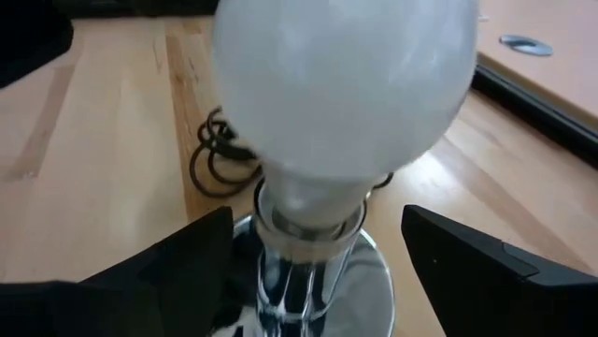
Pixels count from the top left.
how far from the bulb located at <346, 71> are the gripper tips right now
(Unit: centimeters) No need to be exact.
6

